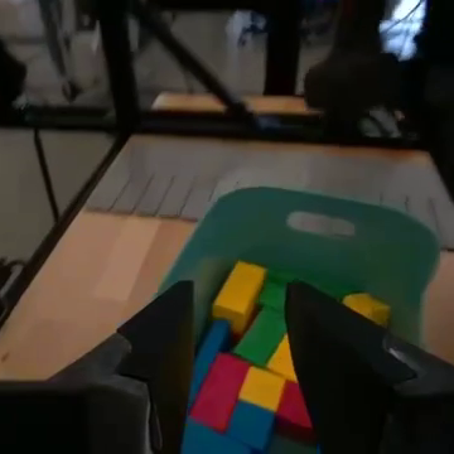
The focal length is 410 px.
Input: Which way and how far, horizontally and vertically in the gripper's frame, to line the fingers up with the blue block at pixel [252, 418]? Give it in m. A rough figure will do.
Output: Aligning the claw with the blue block at pixel [252, 418] in the end effector's frame takes 0.03 m to the right and 0.18 m down.
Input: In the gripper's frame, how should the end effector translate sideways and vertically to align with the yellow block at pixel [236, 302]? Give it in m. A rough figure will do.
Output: It's 0.02 m to the right and 0.14 m down.
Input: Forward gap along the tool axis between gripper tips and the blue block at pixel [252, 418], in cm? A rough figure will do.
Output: Something like 14 cm.
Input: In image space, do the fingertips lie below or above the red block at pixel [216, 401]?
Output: In the 2D image, the fingertips are above the red block at pixel [216, 401].
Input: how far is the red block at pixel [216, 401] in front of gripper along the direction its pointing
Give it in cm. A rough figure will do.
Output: About 15 cm.
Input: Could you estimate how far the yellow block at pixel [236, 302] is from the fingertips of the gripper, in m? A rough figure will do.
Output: About 0.27 m straight-line.
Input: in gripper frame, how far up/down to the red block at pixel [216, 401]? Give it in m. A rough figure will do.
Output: The gripper's vertical error to the red block at pixel [216, 401], expressed in its own frame, is 0.18 m down.
